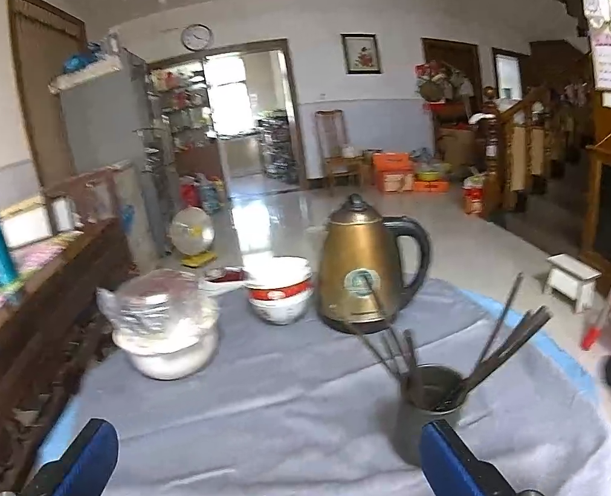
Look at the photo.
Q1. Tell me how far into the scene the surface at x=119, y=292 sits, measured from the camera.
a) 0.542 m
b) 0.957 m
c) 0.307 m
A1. a

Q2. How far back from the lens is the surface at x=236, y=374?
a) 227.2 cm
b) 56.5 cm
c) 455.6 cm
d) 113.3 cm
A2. b

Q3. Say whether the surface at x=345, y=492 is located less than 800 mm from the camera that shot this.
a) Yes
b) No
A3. a

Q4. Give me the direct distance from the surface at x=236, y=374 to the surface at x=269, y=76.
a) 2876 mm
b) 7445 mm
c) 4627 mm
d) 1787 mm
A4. c

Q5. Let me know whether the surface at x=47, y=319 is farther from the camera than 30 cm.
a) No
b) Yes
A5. b

